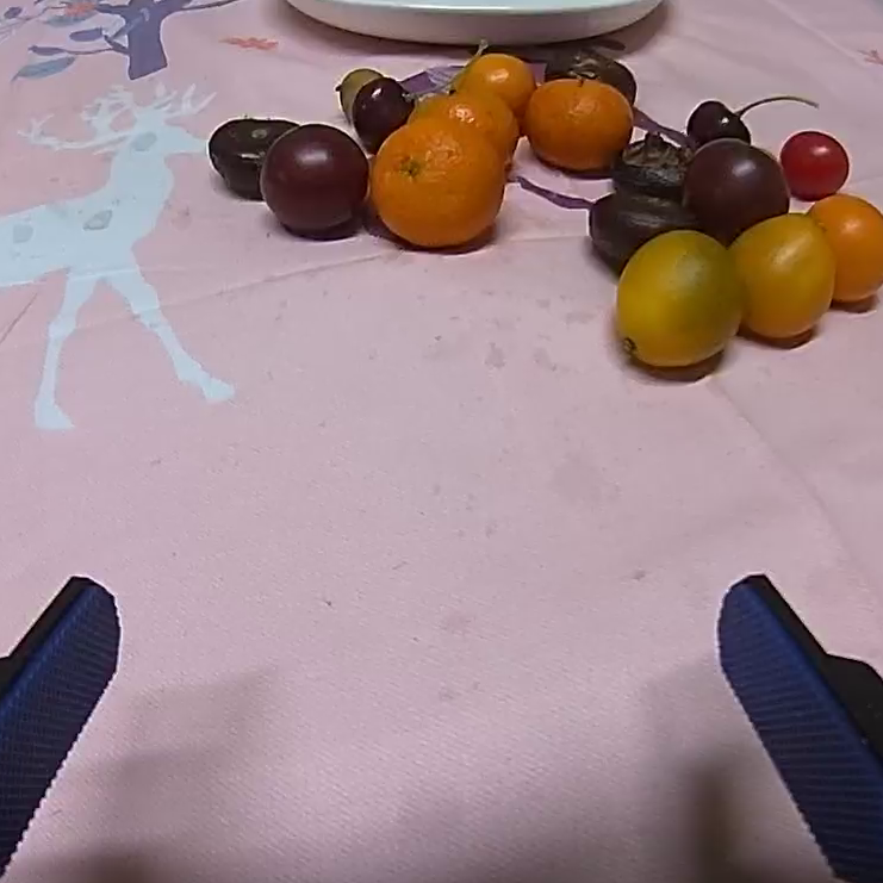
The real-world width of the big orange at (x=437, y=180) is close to 4.5 centimeters.
